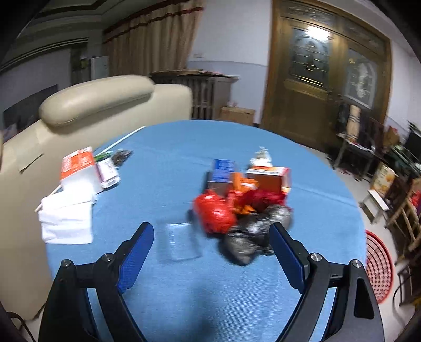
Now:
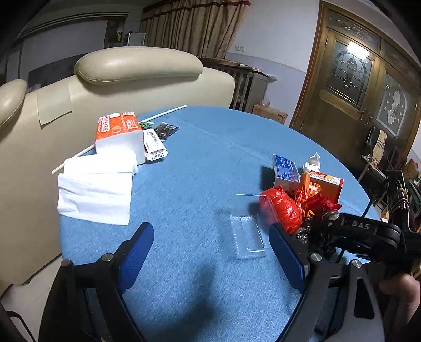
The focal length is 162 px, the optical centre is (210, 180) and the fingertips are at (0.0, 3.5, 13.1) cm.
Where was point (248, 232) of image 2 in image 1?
[184, 236]
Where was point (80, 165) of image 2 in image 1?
[53, 201]
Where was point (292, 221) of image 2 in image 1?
[220, 221]
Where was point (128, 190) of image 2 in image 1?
[88, 215]
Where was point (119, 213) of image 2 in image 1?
[84, 234]
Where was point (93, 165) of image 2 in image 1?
[62, 199]
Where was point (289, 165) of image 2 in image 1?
[229, 166]
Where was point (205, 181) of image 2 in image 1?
[151, 197]
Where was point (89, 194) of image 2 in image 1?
[62, 223]
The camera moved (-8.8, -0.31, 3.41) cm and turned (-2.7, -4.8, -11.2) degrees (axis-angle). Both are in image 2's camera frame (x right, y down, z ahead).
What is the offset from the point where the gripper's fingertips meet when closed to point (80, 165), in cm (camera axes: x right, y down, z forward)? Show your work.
Same point in image 1: (53, 201)
Lens distortion: too large to triangulate
Depth by eye ~ 19.6 cm
Right of the camera ~ -20.8 cm
Down from the camera ~ -2.5 cm
From the fingertips = (right, down, depth) - fingertips = (-20.8, -2.5, 19.6) - (0.0, 3.5, 13.1) = (-20.8, -6.0, 6.5) cm
Between the fingers? no
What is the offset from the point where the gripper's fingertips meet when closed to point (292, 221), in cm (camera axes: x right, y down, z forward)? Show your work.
Same point in image 1: (220, 221)
Lens distortion: too large to triangulate
Depth by eye ~ 19.5 cm
Right of the camera ~ 11.2 cm
Down from the camera ~ 5.6 cm
From the fingertips = (right, down, depth) - fingertips = (11.2, 5.6, 19.5) - (0.0, 3.5, 13.1) = (11.2, 2.1, 6.4) cm
Between the fingers? no
